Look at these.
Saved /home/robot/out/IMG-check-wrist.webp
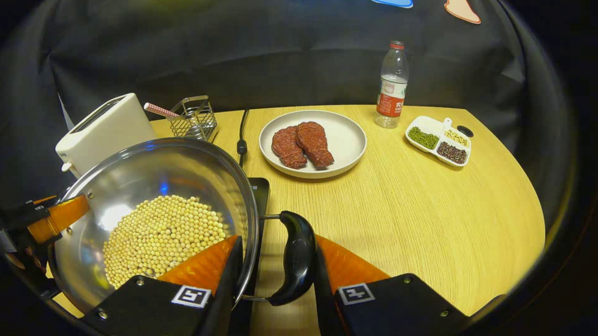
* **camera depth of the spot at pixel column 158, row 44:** 34.2 cm
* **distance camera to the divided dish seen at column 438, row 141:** 37.3 cm
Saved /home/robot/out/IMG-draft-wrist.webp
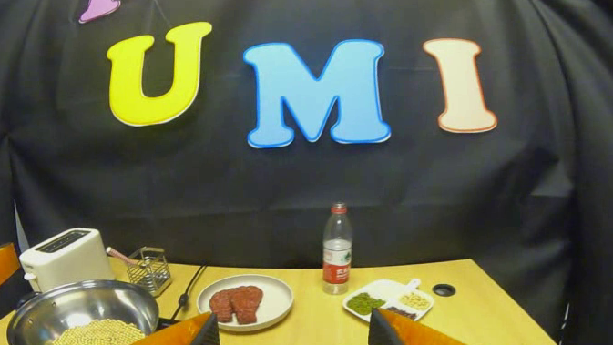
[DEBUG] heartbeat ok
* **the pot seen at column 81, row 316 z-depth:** 33.2 cm
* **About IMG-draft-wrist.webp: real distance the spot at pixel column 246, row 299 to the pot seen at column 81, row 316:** 34.2 cm
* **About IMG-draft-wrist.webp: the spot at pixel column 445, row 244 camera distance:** 70.4 cm
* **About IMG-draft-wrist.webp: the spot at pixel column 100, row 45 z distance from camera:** 66.8 cm
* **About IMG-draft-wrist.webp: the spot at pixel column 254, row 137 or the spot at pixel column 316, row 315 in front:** the spot at pixel column 316, row 315
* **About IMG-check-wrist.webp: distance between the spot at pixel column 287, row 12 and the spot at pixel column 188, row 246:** 55.4 cm
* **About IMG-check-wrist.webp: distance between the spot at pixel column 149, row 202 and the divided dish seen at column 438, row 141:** 54.7 cm
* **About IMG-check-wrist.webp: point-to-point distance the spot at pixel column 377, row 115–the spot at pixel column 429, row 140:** 14.5 cm
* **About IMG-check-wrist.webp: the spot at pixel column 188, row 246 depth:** 16.6 cm
